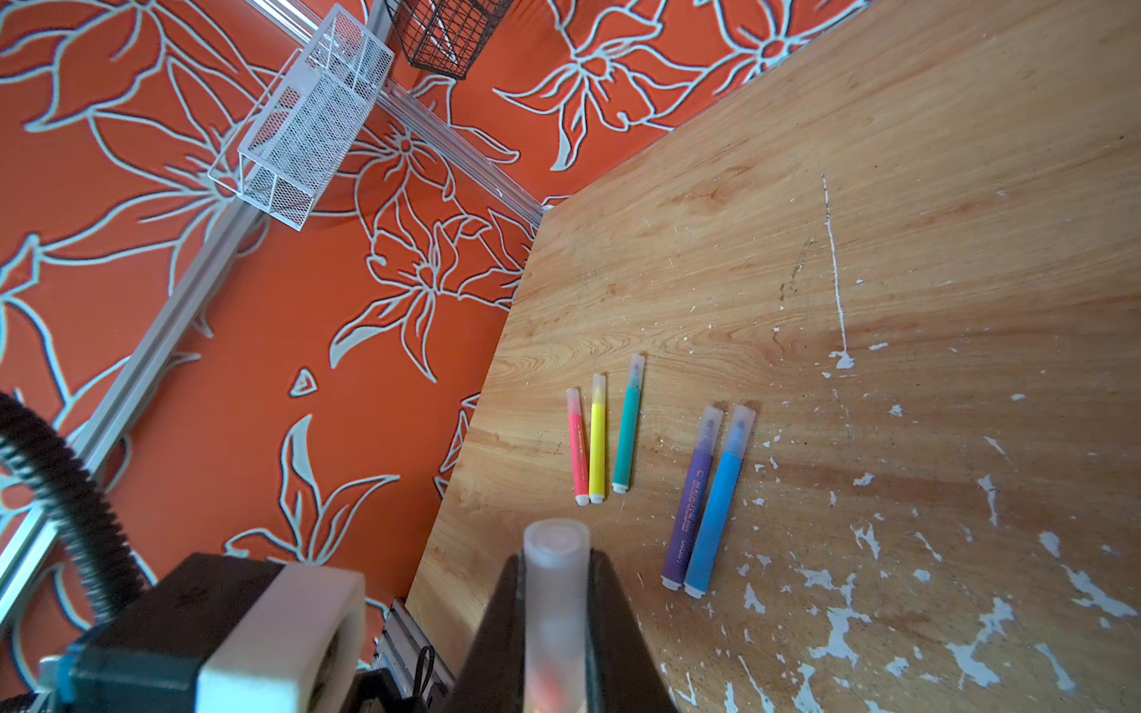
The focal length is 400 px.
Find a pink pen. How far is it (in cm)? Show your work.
Location: (572, 392)
Edge pixels: (573, 388), (583, 505)
Size in pixels = √((583 − 573)² + (505 − 388)²) = 117 px
Real size ≈ 13.5 cm
Depth = focal length × real size / size in pixels = 400 × 13.5 / 117 = 46.2 cm
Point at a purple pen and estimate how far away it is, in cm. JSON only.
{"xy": [691, 506], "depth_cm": 31.1}
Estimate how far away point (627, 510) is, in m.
0.37
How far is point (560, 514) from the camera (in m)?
0.43
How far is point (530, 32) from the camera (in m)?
0.56
